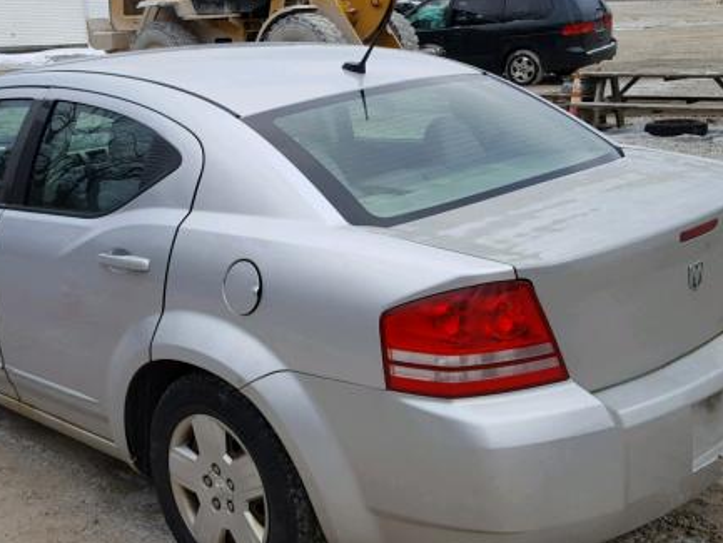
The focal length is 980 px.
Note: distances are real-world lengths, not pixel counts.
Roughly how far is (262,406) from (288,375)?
12 cm

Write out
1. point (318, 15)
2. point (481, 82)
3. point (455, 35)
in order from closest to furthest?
point (481, 82)
point (318, 15)
point (455, 35)

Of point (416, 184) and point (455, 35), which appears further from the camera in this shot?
point (455, 35)

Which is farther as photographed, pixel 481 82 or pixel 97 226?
pixel 481 82

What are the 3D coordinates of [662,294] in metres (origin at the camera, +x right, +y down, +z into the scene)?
(0.82, 0.06, 2.73)

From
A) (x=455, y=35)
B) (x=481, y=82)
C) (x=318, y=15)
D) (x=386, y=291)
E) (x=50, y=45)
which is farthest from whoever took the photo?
(x=50, y=45)

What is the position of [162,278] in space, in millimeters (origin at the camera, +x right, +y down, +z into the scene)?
(-601, 21, 2929)

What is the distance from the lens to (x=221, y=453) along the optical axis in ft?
9.42

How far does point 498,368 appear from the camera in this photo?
2.47 metres

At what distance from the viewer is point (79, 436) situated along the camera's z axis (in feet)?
11.4

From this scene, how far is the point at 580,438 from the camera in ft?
7.97

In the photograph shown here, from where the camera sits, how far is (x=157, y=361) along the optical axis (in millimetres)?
2980

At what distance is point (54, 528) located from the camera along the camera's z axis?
135 inches

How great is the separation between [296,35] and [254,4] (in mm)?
2074

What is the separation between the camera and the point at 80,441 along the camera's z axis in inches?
149

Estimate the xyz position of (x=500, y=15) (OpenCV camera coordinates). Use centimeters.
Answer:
(242, -447, 1715)

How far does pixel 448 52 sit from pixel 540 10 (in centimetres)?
179

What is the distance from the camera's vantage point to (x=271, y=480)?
272cm

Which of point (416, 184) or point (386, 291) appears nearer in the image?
point (386, 291)

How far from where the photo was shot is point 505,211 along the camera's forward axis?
9.54 feet

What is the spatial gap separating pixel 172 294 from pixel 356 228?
61cm

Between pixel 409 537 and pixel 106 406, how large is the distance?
1.20 metres

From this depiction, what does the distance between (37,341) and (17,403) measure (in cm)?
44
